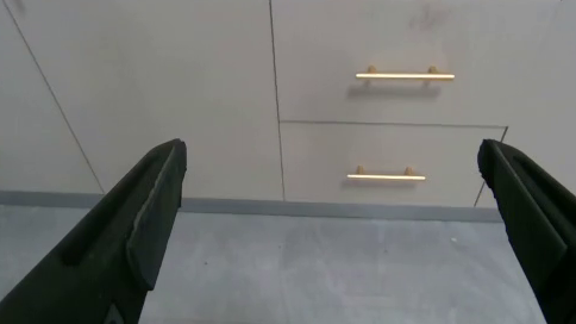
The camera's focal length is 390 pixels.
How far is it from pixel (443, 54) over to pixel (400, 105)? [millimeters]
Answer:
approx. 103 millimetres
Does pixel (10, 220) lie beyond 2200 millimetres of the camera? Return a boolean.
Answer:
false
what depth is pixel (443, 54) at
[millimeters]
Answer:
approx. 561 millimetres
Quick one: depth of pixel (175, 101)? [millimeters]
Answer:
approx. 668 millimetres
How far is pixel (175, 101) from pixel (390, 22)? [millimeters]
Answer:
approx. 370 millimetres
